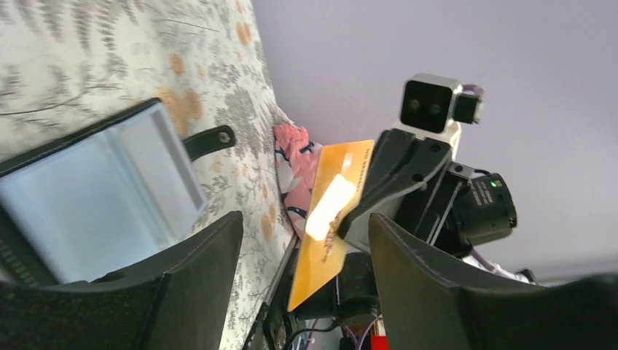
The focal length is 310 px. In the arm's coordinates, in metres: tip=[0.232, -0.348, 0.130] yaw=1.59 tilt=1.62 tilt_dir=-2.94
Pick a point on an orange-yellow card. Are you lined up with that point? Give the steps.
Orange-yellow card: at (344, 157)
Where the gripper would land if it went straight down: (104, 256)
Error right in the picture ≈ -0.017 m, ignoring height (the point only appears right of the landing spot because of the viewpoint)
Error up in the picture ≈ 0.019 m
Picture right, in the arm's axes = (cos(yaw), sin(yaw)) = (cos(1.59), sin(1.59)) = (-0.019, 1.000)
Picture up, in the arm's axes = (-sin(yaw), cos(yaw)) = (-1.000, -0.019)
Move = error right × picture right + error up × picture up = -0.017 × (-0.019, 1.000) + 0.019 × (-1.000, -0.019) = (-0.019, -0.017) m
Target = tip + move = (0.232, -0.348) + (-0.019, -0.017) = (0.213, -0.365) m
Distance to move = √((-0.019)² + (-0.017)²) = 0.025 m
Lined up (within 0.02 m)? 0.025 ≥ 0.02, so no
